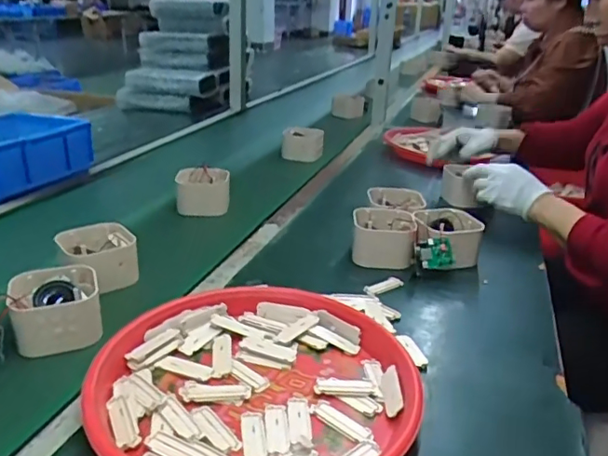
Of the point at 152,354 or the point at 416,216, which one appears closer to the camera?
the point at 152,354

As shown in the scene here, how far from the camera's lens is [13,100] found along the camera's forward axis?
179.7 centimetres

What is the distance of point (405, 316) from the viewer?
0.649 meters

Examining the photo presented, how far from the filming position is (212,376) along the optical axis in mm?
519

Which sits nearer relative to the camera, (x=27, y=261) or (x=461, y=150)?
(x=27, y=261)

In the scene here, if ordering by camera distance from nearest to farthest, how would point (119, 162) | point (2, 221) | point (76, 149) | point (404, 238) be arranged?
point (404, 238)
point (2, 221)
point (76, 149)
point (119, 162)

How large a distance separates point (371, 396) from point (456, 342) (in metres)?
0.157

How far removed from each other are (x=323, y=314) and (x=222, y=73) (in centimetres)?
114.5

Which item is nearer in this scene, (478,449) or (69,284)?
(478,449)

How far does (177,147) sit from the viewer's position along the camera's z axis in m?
1.343

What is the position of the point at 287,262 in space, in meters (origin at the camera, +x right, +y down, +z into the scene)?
(-0.024, 0.050, 0.791)

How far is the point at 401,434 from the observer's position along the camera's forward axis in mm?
440

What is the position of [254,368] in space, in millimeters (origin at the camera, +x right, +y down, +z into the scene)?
(-48, 137, 542)

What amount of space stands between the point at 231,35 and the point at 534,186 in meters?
1.036

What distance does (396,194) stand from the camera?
34.43 inches

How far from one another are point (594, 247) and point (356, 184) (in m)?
0.439

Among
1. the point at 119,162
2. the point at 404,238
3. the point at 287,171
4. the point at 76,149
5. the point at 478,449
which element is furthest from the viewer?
the point at 287,171

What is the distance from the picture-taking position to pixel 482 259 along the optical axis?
0.772 m

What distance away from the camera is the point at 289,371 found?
0.536m

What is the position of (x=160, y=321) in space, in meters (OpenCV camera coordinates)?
(-0.150, 0.098, 0.580)

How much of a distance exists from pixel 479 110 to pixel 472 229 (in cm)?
121.0

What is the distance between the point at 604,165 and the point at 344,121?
91.6 centimetres

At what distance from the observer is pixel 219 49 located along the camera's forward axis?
5.430ft
